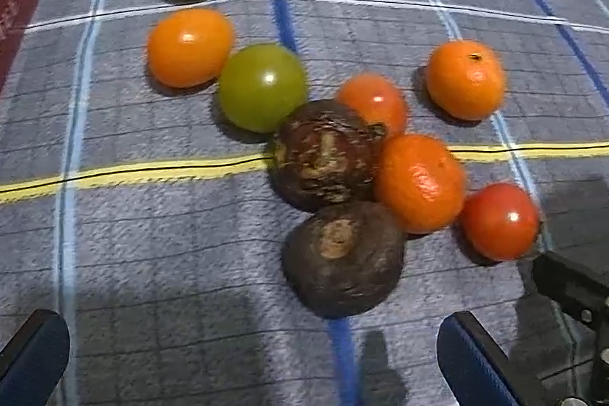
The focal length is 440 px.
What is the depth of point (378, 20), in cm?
22.8
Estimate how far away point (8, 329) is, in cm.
13.9
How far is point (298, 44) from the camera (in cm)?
21.2
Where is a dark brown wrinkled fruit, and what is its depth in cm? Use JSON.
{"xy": [343, 257], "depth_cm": 13.8}
